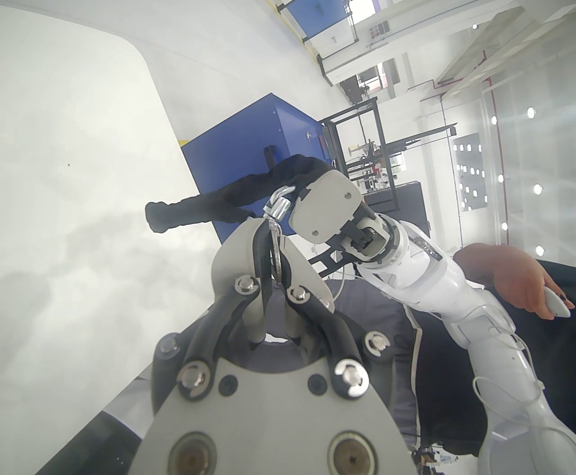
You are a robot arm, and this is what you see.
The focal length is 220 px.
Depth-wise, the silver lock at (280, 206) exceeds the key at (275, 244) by 0.03 metres.
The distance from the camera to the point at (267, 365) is 0.64 metres.
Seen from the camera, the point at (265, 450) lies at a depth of 0.05 metres.
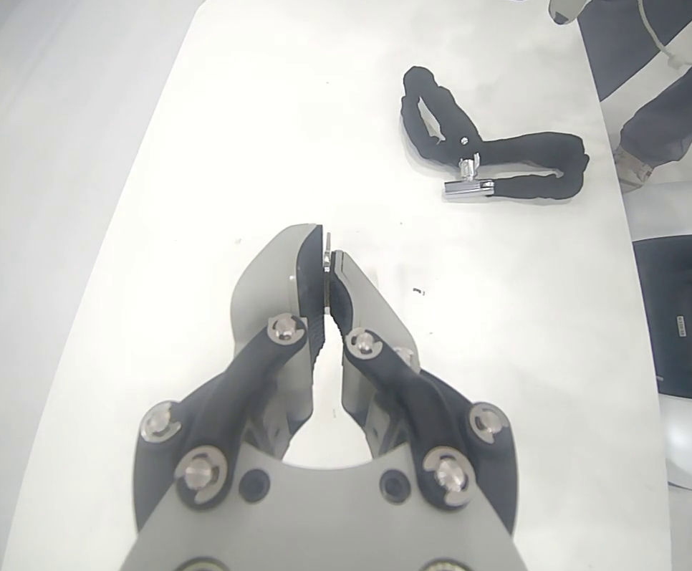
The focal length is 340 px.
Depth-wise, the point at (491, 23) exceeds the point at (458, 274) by 0.09 metres.
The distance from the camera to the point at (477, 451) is 0.07 metres.
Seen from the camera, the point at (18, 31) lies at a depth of 1.70 metres.
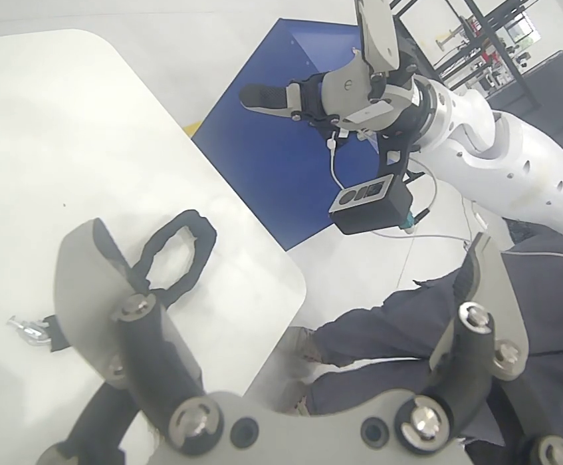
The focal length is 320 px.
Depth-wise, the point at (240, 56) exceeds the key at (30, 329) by 1.56 metres.
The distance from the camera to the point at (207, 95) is 1.61 metres.
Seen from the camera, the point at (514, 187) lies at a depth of 0.31 metres.
